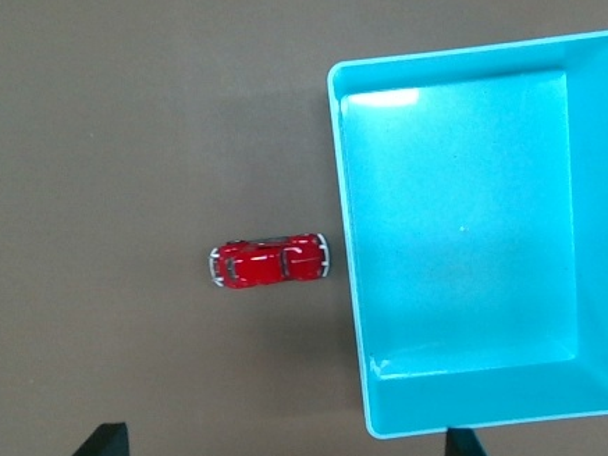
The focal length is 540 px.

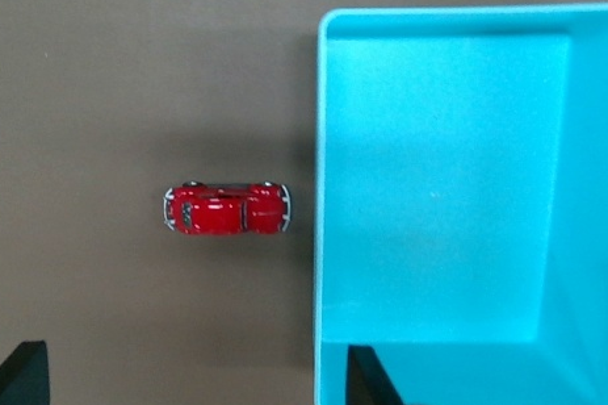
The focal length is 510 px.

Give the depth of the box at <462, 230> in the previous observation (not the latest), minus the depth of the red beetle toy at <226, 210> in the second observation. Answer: 95 mm
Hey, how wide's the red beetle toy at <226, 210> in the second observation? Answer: 47 mm
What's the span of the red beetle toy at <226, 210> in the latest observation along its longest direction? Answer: 115 mm
